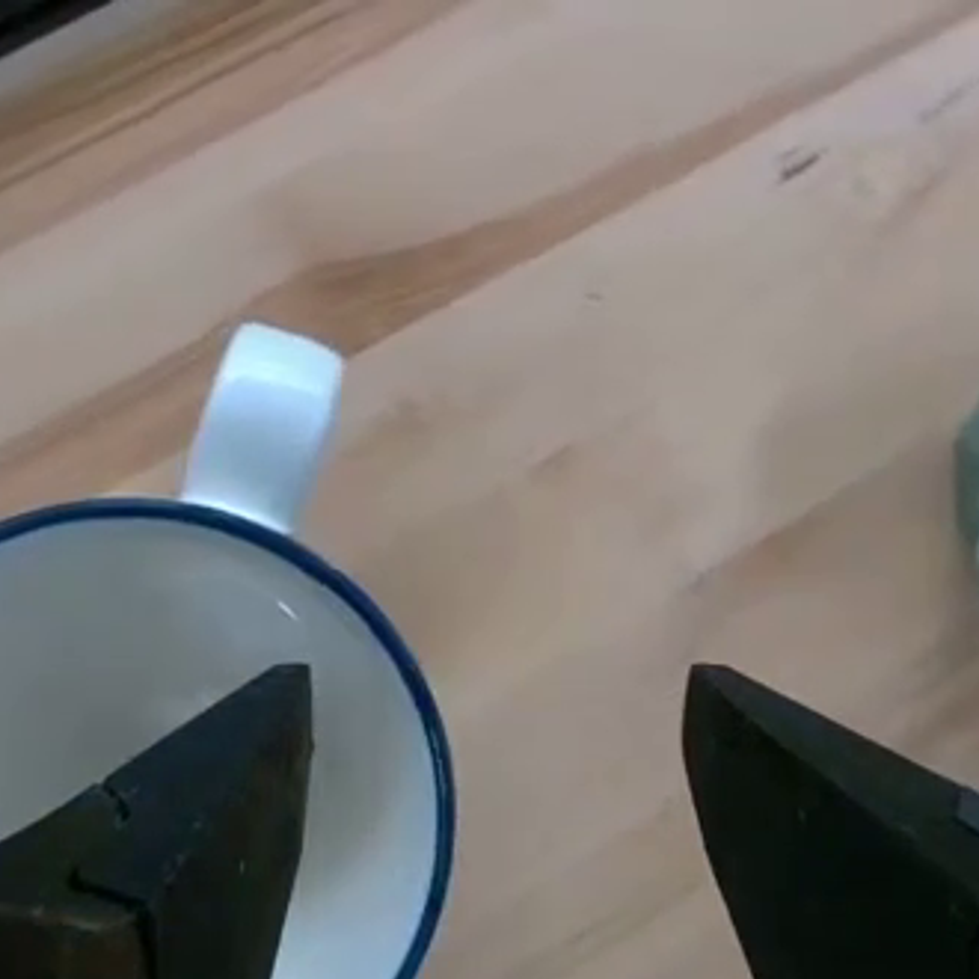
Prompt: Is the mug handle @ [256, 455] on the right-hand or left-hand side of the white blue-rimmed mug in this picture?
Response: right

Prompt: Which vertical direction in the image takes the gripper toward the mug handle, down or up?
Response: up

